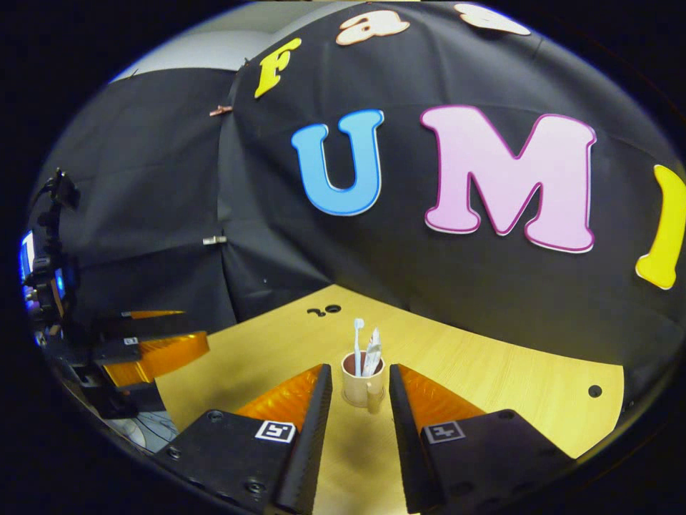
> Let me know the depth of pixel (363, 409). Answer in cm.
34.9cm
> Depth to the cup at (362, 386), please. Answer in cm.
32.4cm
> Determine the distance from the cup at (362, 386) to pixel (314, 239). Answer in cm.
56.5cm
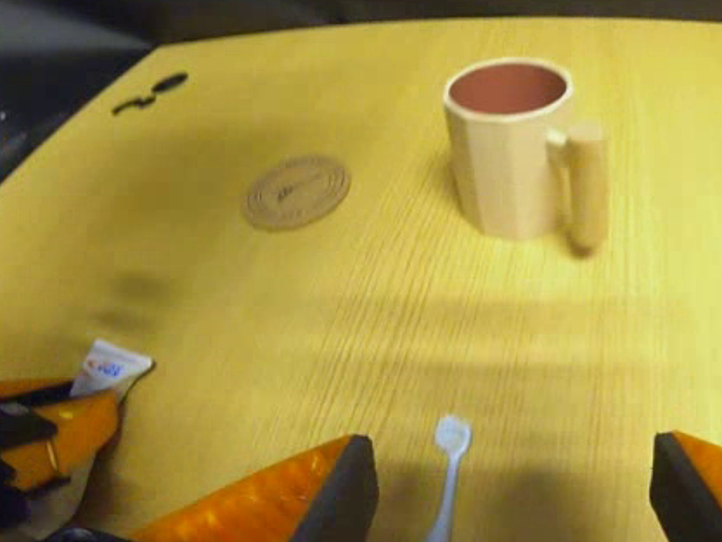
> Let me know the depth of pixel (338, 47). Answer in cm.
62.7cm
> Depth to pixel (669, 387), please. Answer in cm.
23.9cm
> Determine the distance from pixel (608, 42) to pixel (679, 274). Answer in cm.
35.7cm
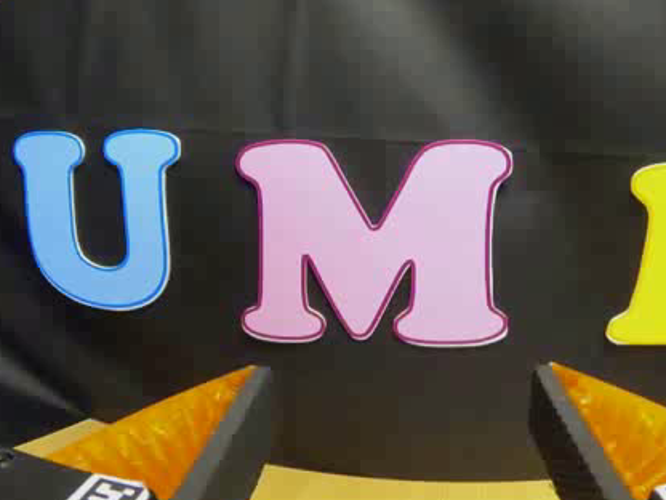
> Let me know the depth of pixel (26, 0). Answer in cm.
68.5cm
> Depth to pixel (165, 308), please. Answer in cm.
75.0cm
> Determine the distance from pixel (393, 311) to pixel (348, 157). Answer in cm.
23.4cm
